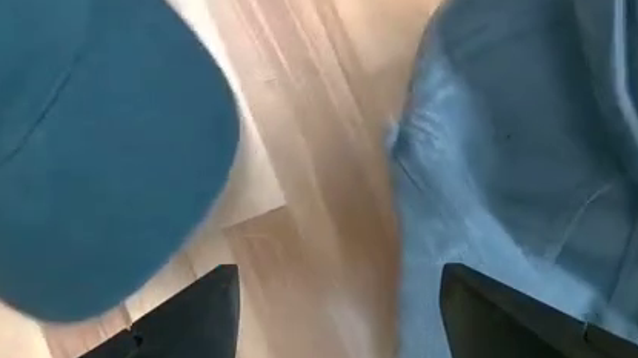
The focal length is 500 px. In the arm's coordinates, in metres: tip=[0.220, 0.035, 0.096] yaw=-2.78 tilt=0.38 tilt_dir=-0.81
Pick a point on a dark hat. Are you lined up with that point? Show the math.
Dark hat: at (2, 89)
Spot straight below the gripper: (366, 237)
Error right in the picture ≈ -0.125 m
Error up in the picture ≈ 0.056 m
Picture right, in the arm's axes = (cos(yaw), sin(yaw)) = (cos(-2.78), sin(-2.78)) = (-0.935, -0.354)
Picture up, in the arm's axes = (-sin(yaw), cos(yaw)) = (0.354, -0.935)
Move = error right * picture right + error up * picture up = -0.125 * (-0.935, -0.354) + 0.056 * (0.354, -0.935) = (0.137, -0.008) m
Target = tip + move = (0.220, 0.035) + (0.137, -0.008) = (0.357, 0.027) m
Length of the move = sqrt(0.137^2 + (-0.008)^2) = 0.137 m
Lined up (within 0.02 m)? 0.137 >= 0.02, so no
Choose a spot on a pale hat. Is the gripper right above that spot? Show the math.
Pale hat: at (569, 151)
Spot straight below the gripper: (366, 237)
Error right in the picture ≈ 0.074 m
Error up in the picture ≈ 0.035 m
Picture right, in the arm's axes = (cos(yaw), sin(yaw)) = (cos(-2.78), sin(-2.78)) = (-0.935, -0.354)
Picture up, in the arm's axes = (-sin(yaw), cos(yaw)) = (0.354, -0.935)
Move = error right * picture right + error up * picture up = 0.074 * (-0.935, -0.354) + 0.035 * (0.354, -0.935) = (-0.057, -0.059) m
Target = tip + move = (0.220, 0.035) + (-0.057, -0.059) = (0.163, -0.024) m
Length of the move = sqrt((-0.057)^2 + (-0.059)^2) = 0.082 m
Lined up (within 0.02 m)? 0.082 >= 0.02, so no
